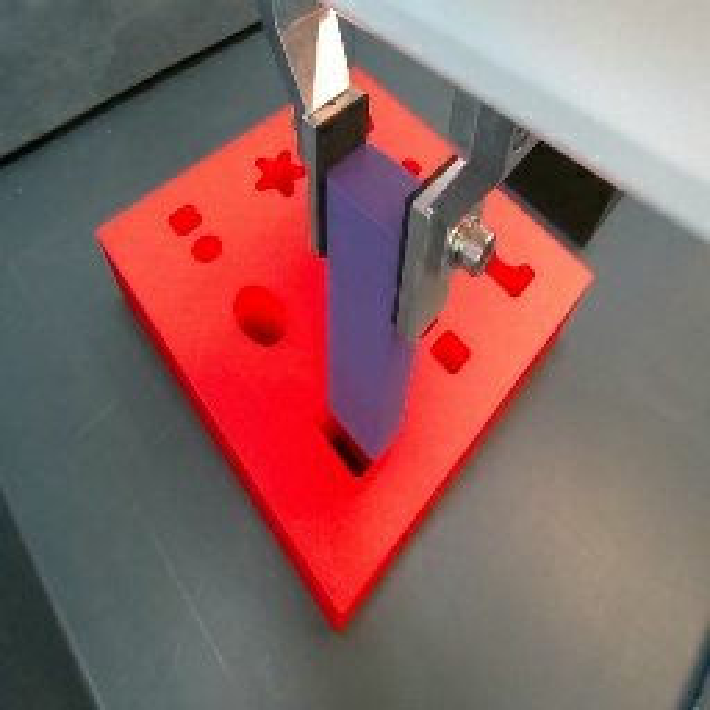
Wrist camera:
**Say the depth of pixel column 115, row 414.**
27.3 centimeters.

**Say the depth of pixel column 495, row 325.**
25.9 centimeters.

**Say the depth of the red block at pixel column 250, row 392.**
23.0 centimeters.

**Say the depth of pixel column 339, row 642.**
22.8 centimeters.

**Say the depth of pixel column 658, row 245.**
37.0 centimeters.

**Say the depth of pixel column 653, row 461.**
28.4 centimeters.

